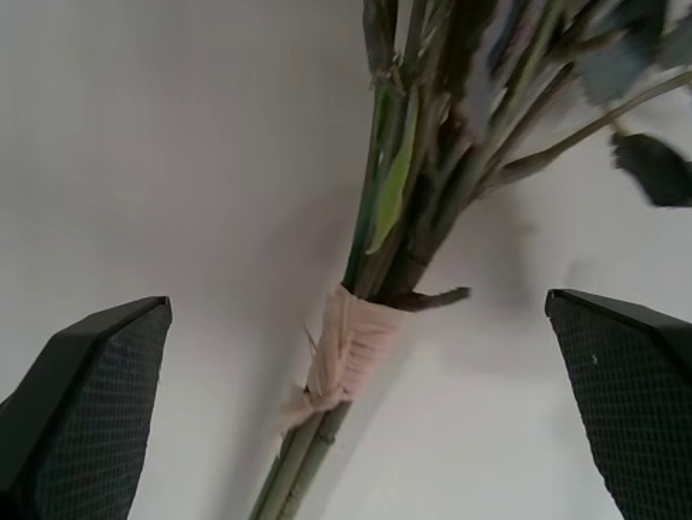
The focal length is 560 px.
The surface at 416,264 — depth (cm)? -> roughly 10.7 cm
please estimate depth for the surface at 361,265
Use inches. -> roughly 4.2 in
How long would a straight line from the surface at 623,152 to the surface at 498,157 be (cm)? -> roughly 2.7 cm
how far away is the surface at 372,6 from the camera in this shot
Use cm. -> roughly 10.8 cm
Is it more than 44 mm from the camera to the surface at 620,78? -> yes
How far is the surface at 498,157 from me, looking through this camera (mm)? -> roughly 105 mm
